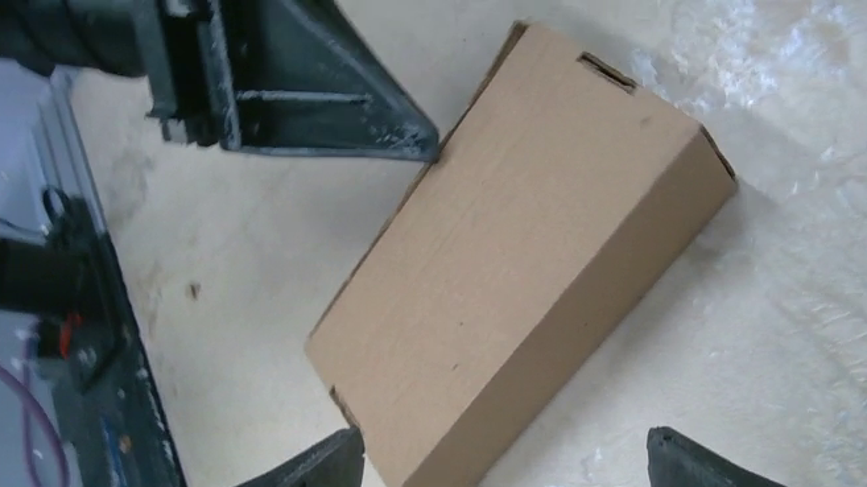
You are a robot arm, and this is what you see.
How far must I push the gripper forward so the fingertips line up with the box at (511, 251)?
8.7 cm

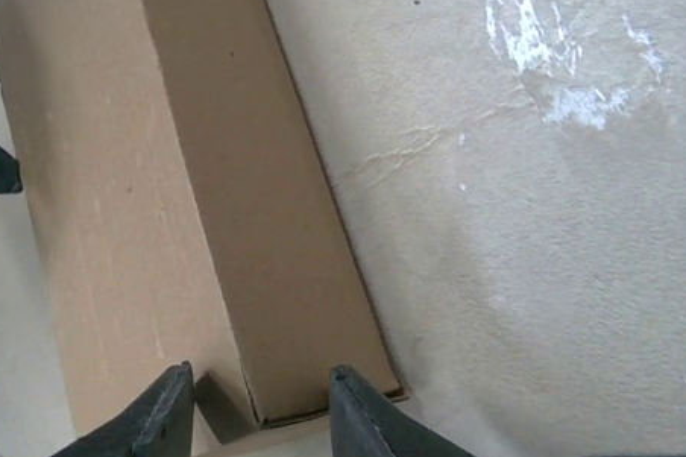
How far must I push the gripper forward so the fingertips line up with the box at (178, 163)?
4.2 cm

